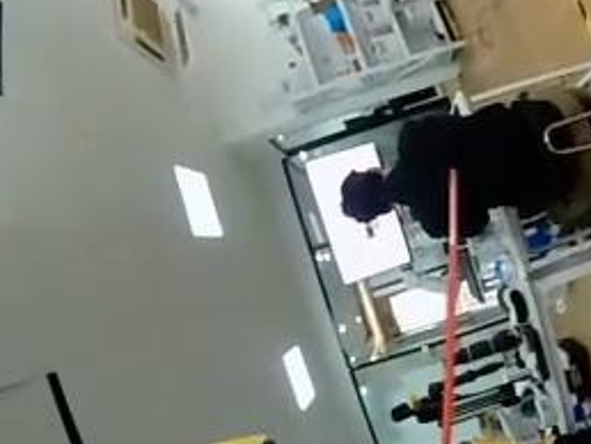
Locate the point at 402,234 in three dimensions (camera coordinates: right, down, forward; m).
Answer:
(0.501, 0.059, 2.243)

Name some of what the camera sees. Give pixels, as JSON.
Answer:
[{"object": "tape", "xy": [450, 360]}]

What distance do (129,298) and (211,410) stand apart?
960 mm

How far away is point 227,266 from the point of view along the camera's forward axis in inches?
161.17

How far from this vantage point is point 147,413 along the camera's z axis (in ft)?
7.565

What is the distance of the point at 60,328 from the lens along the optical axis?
192.9cm

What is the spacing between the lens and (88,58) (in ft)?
9.115

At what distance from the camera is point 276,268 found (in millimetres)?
5298

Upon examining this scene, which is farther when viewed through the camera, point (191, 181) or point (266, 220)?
point (266, 220)

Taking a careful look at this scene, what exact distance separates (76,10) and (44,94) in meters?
0.851

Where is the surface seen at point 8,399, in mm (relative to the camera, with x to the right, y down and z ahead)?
(-1092, 632, 1475)

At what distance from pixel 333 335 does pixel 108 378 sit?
433.5 cm

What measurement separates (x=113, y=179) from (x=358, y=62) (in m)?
2.697

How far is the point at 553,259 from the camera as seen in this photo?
70.19 inches

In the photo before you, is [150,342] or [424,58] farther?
[424,58]

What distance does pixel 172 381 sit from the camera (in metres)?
2.671

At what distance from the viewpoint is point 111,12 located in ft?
10.522

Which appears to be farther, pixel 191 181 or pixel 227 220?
pixel 227 220
